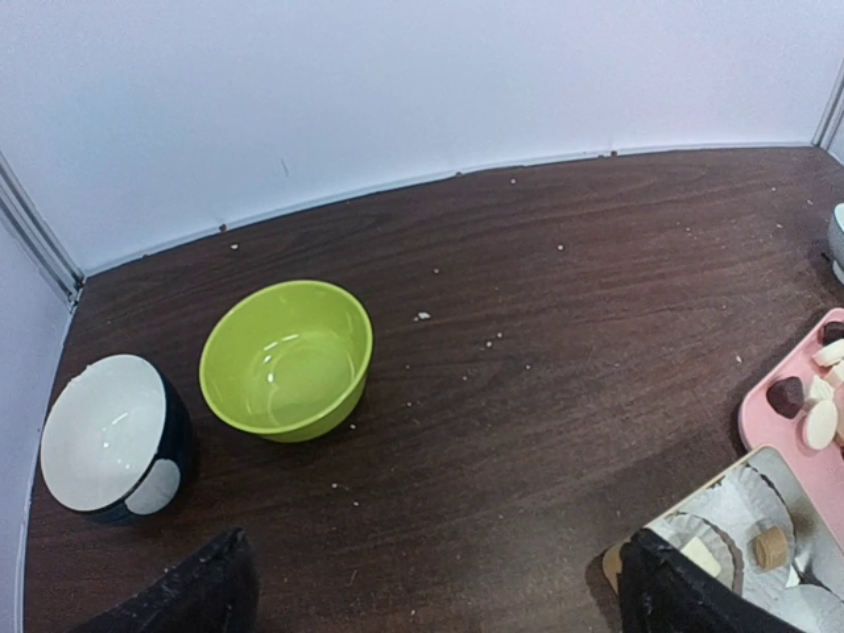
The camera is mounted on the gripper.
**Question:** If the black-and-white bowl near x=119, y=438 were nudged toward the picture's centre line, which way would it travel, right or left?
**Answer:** Right.

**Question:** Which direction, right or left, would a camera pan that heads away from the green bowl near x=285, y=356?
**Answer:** Right.

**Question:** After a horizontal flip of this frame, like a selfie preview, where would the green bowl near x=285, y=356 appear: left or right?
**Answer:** Right.

